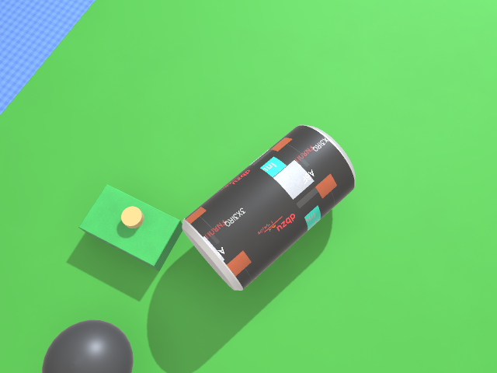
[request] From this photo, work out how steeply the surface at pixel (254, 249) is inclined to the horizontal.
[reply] 40 degrees
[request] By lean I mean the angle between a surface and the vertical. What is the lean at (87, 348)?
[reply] 66 degrees
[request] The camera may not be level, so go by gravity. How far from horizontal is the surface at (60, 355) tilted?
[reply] 24 degrees
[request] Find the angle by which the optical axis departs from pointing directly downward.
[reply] 20 degrees
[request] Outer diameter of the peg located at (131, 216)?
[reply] 1.6 centimetres
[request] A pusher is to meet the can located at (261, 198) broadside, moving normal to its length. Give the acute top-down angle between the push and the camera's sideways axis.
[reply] 48 degrees
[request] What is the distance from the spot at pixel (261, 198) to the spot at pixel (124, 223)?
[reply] 10.9 centimetres
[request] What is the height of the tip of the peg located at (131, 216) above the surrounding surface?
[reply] 0.7 centimetres
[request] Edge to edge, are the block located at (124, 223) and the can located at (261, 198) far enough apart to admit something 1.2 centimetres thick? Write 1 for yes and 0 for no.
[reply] 0
